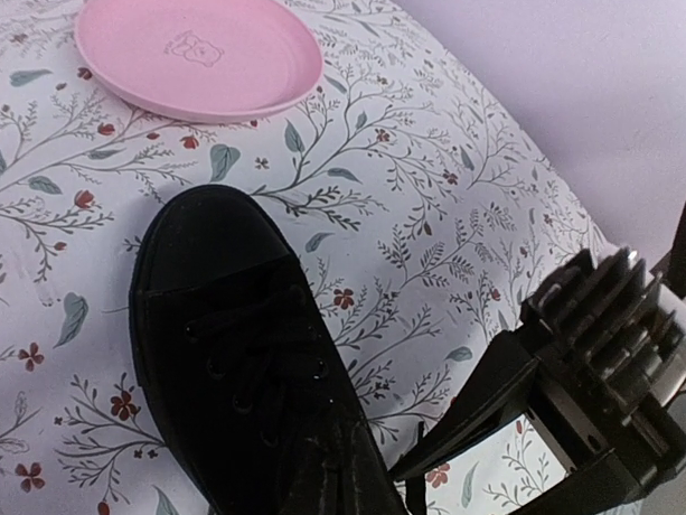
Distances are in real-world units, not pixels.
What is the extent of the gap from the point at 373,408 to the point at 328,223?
0.118 metres

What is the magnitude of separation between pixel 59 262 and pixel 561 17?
0.631m

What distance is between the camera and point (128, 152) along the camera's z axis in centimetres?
19.7

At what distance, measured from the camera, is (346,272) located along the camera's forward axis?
0.771 ft

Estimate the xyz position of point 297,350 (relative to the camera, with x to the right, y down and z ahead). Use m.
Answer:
(-0.018, 0.036, 0.144)

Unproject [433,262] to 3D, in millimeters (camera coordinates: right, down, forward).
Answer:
(67, 4, 277)

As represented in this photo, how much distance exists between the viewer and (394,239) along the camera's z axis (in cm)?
26.8

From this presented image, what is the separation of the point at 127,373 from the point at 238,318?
0.220 ft

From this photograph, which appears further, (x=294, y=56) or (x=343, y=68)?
(x=343, y=68)

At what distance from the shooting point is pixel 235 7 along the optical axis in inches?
11.40

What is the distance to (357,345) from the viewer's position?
0.707 feet

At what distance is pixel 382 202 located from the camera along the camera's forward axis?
279 millimetres

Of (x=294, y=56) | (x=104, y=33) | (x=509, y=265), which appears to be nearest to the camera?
(x=104, y=33)

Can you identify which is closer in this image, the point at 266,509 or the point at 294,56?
the point at 266,509

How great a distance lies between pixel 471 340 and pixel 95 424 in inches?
9.37

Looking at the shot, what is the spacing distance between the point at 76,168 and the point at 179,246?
98 millimetres

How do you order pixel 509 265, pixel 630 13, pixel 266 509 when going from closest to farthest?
pixel 266 509, pixel 509 265, pixel 630 13

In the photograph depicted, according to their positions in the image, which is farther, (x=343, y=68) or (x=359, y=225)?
(x=343, y=68)

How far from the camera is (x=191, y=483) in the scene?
142mm

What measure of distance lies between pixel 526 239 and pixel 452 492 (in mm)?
259

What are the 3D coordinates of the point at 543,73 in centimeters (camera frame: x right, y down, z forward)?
(30.3, -27.5, 47.6)

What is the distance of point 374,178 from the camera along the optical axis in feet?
0.941

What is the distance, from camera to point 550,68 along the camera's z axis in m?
0.466
